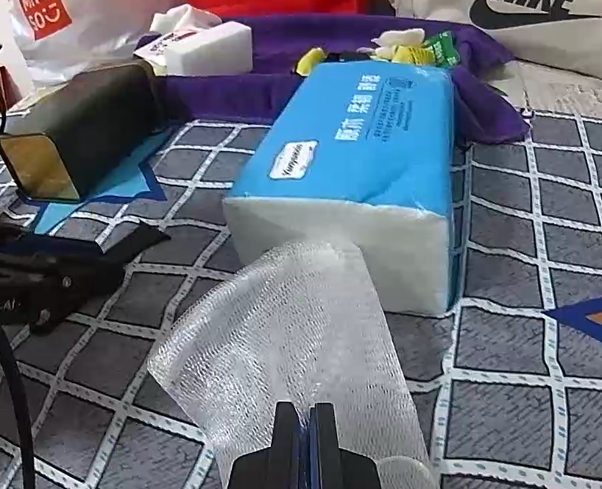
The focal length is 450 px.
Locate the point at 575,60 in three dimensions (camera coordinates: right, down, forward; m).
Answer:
(0.285, -0.203, 0.386)

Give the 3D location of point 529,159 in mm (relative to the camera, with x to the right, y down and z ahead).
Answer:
(147, -59, 264)

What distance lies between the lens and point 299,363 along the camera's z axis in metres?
0.141

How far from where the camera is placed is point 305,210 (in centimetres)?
16.8

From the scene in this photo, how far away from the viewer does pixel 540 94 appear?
350 millimetres

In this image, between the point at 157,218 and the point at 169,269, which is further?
the point at 157,218

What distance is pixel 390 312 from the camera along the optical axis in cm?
19.0

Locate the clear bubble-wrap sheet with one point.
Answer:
[295, 330]

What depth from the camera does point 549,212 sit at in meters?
0.229

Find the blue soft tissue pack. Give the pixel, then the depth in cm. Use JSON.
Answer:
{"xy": [361, 153], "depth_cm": 18.0}

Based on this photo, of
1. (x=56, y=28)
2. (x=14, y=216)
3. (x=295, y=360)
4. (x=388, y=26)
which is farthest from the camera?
(x=56, y=28)

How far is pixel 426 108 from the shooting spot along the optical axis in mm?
208

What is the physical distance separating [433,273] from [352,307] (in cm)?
4.1

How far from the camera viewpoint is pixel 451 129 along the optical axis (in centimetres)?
20.2

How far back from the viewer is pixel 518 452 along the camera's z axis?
0.396 feet

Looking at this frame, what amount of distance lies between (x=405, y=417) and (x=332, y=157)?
10.4 cm

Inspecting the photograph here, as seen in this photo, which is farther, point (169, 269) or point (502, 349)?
point (169, 269)

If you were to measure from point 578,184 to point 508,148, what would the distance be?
2.13 inches

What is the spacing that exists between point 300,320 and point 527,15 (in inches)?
16.60
